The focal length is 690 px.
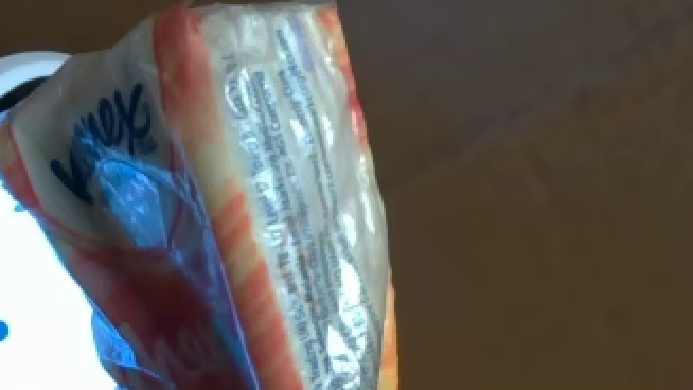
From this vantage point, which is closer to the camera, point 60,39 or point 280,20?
point 280,20

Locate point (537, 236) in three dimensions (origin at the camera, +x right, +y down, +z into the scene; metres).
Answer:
(0.060, 0.013, 0.217)

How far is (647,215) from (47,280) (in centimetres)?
16.3

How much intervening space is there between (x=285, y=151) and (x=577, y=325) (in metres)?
0.178

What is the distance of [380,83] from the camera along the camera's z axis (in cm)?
20.5

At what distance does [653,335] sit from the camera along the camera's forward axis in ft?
0.733

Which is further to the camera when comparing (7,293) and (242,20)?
(7,293)

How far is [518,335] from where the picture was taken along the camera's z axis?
0.239m

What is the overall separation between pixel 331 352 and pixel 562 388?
0.188 metres

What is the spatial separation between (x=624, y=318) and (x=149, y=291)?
0.179 metres

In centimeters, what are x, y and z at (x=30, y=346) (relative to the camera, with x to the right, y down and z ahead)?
(-6.1, 2.9, 13.2)

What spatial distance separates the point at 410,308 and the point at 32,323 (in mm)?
142

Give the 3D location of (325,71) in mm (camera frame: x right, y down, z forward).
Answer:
(-3, -16, 91)

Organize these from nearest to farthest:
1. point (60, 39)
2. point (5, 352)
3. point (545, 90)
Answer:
point (5, 352), point (545, 90), point (60, 39)

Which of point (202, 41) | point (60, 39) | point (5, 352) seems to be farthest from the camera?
point (60, 39)

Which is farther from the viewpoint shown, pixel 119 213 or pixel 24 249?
pixel 24 249

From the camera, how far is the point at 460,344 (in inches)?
9.78

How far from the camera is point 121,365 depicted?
0.320 ft

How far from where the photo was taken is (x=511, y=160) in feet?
0.676

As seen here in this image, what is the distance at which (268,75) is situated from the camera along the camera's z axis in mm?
82

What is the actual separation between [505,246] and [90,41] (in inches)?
5.93

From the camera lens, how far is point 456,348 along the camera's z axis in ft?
0.820

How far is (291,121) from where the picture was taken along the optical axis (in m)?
0.083
